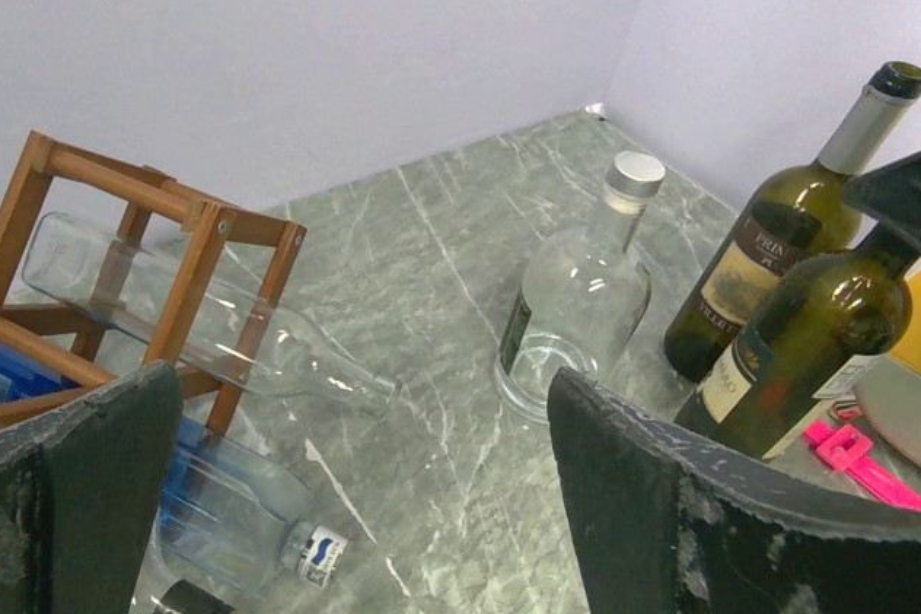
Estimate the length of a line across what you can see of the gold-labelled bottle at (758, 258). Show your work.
True span ≈ 25.2 cm
Endpoints: (664, 352), (894, 126)
Span in pixels = √((894 − 664)² + (352 − 126)²) = 322 px
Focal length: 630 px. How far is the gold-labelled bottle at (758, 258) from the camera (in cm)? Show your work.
Distance from the camera = focal length × true span / span in pixels = 630 × 25.2 / 322 = 49.3 cm
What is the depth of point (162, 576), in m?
0.284
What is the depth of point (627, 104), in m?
0.906
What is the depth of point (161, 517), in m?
0.372
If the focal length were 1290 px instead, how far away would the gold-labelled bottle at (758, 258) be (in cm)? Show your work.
Distance from the camera = focal length × true span / span in pixels = 1290 × 25.2 / 322 = 101.0 cm
